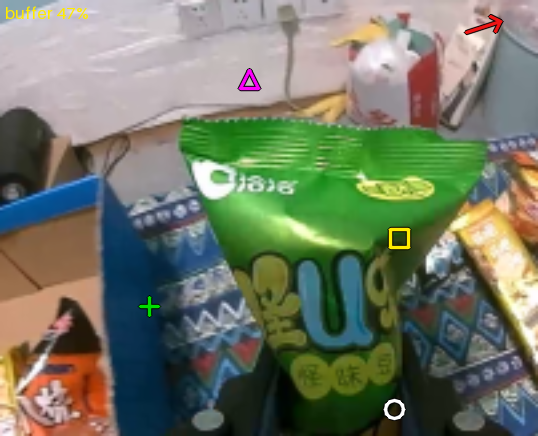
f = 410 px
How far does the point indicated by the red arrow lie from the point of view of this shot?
28.1 inches from the camera.
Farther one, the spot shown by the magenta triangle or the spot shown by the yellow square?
The spot shown by the magenta triangle is the farther one.
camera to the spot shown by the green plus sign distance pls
Maybe 11.8 inches.
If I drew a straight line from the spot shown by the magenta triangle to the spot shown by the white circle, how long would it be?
Looks like 35.7 inches.
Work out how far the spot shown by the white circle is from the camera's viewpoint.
The spot shown by the white circle sits about 3.6 inches away.
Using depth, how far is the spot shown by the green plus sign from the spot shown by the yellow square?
Approximately 9.9 inches.
